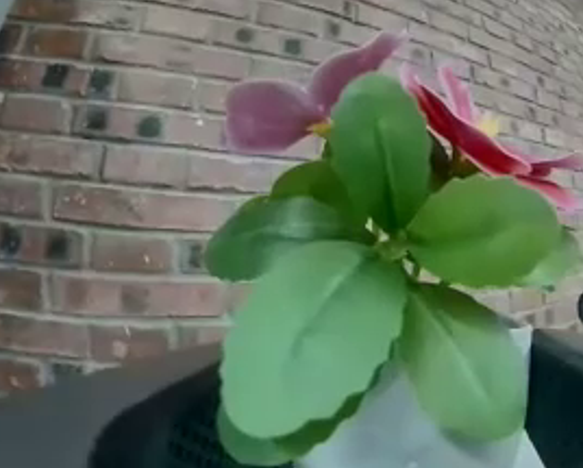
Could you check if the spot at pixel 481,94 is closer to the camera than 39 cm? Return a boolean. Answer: false
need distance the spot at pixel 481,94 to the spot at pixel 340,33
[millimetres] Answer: 367 mm
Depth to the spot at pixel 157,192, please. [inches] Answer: 19 in
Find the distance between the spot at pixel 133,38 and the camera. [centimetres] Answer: 49 cm
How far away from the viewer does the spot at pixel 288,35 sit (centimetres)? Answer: 54 cm
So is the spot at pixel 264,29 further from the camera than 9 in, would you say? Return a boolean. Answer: true
